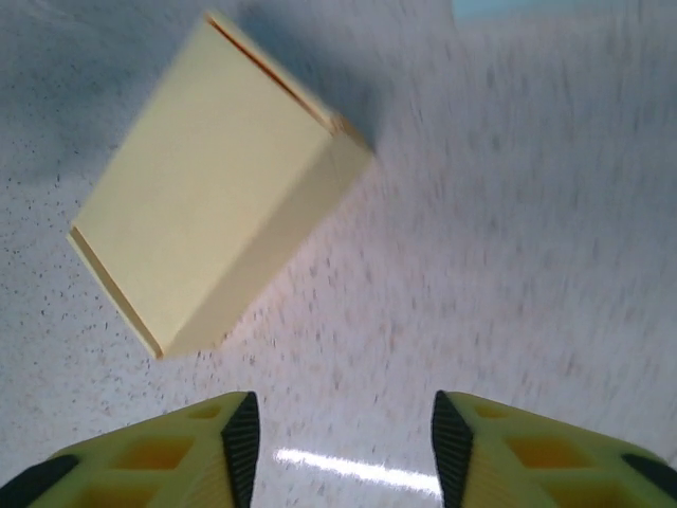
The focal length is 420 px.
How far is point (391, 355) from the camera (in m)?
0.206
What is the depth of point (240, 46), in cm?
20.0
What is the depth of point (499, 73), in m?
0.190
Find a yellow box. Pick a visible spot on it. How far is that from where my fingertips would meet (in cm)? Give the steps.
Where the fingertips would meet: at (346, 412), depth ≈ 9.3 cm
Yellow box: at (234, 161), depth ≈ 19.8 cm
Ahead = object depth - fingertip depth = 19.8 - 9.3 = 10.5 cm
Right of the fingertips ≈ -5.2 cm
Down from the fingertips ≈ -8.1 cm
Distance = sqrt(ahead^2 + right^2 + down^2) = sqrt(10.5^2 + (-5.2)^2 + (-8.1)^2) = 14.2 cm
